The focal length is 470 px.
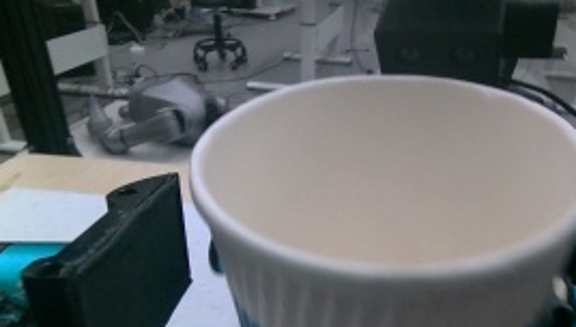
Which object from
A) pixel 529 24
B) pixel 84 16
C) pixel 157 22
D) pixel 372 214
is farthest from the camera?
pixel 157 22

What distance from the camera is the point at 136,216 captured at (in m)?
0.083

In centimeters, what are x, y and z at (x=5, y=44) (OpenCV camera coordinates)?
(-66.5, -28.0, 119.7)

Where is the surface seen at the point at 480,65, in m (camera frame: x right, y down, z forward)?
(0.065, -0.033, 0.154)

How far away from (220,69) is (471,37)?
313.1 centimetres

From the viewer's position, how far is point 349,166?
108 mm

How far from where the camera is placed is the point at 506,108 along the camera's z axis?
0.090m

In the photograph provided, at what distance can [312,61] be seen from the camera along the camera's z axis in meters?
2.660

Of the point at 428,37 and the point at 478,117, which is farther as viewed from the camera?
the point at 428,37

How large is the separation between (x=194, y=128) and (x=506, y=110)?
6.064 ft

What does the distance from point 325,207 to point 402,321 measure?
0.052 metres

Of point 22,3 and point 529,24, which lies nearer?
point 529,24

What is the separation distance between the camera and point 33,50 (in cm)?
121.6

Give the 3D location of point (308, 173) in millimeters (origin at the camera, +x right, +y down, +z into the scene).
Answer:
(5, 2, 105)

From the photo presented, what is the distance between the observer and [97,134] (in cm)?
199.0

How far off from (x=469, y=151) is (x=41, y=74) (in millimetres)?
1333

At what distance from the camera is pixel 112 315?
0.075 m

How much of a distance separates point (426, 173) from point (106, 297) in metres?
0.069

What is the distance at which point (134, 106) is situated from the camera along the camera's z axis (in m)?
2.022

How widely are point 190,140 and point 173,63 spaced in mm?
1398

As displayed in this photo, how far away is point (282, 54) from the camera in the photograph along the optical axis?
3518 mm

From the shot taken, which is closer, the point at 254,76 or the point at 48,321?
the point at 48,321

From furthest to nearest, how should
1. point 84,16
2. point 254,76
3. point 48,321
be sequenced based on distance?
point 254,76 → point 84,16 → point 48,321
